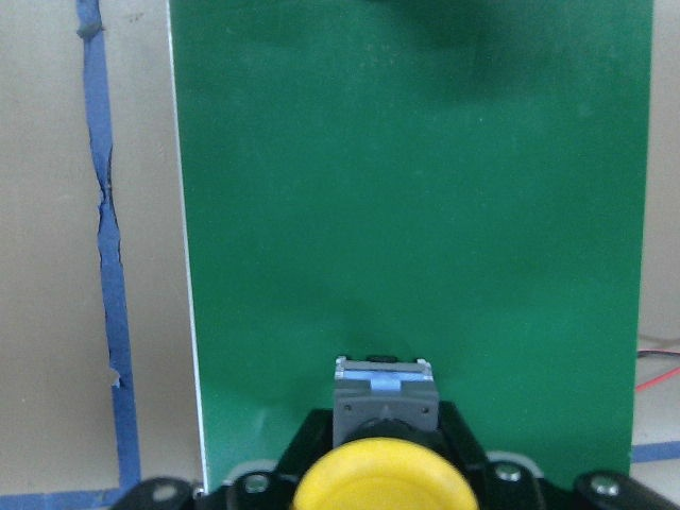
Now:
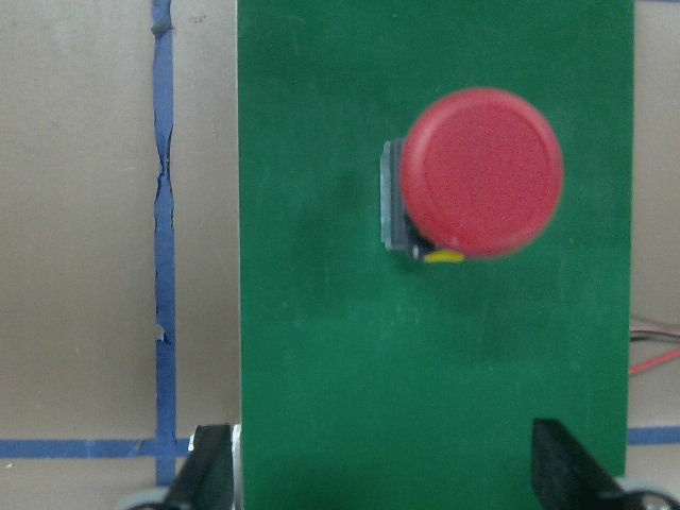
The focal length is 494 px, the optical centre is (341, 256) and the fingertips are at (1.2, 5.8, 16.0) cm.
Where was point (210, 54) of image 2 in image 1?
[151, 59]
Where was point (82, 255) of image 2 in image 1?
[18, 297]
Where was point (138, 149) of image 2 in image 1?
[73, 174]
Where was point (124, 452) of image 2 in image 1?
[87, 503]
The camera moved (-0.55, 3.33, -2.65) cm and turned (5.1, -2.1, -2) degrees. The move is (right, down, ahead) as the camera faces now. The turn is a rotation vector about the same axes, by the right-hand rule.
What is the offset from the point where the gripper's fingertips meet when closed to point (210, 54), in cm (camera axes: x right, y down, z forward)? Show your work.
Same point in image 1: (151, 59)
Lens distortion: small
With the camera's turn undone = (151, 59) rotated by (-5.1, 2.1, 2) degrees = (183, 105)
Parallax in y = 105 - 54 = 51 px
Pixels from centre = 105 - 256 = -151 px
Depth = (focal length × move down - pixels from centre × move ahead) / parallax = (494 × 3.33 - (-151) × (-2.65)) / 51 = (1645.02 - 400.15) / 51 = 1244.87 / 51 = 24.4 cm
Right of the camera = (x - centre x) × depth / focal length = (210 - 341) × 24.4 / 494 = -6.5 cm
Down from the camera = (y - centre y) × depth / focal length = (54 - 256) × 24.4 / 494 = -10.0 cm
From the fingertips = (right, down, depth) - fingertips = (-6.5, -10.0, 24.4) - (1.2, 5.8, 16.0) = (-7.7, -15.8, 8.4) cm
Between the fingers? no
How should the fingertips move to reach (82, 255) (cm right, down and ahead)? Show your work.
Same point in image 1: (18, 297)
Lens distortion: small
With the camera's turn undone = (18, 297) rotated by (-5.1, 2.1, 2) degrees = (38, 329)
Parallax in y = 329 - 255 = 74 px
Pixels from centre = 329 - 256 = 73 px
Depth = (focal length × move down - pixels from centre × move ahead) / parallax = (494 × 3.33 - 73 × (-2.65)) / 74 = (1645.02 - (-193.45)) / 74 = 1838.47 / 74 = 24.8 cm
Right of the camera = (x - centre x) × depth / focal length = (82 - 341) × 24.8 / 494 = -13.0 cm
Down from the camera = (y - centre y) × depth / focal length = (255 - 256) × 24.8 / 494 = -0.1 cm
From the fingertips = (right, down, depth) - fingertips = (-13.0, -0.1, 24.8) - (1.2, 5.8, 16.0) = (-14.2, -5.9, 8.8) cm
Between the fingers? no
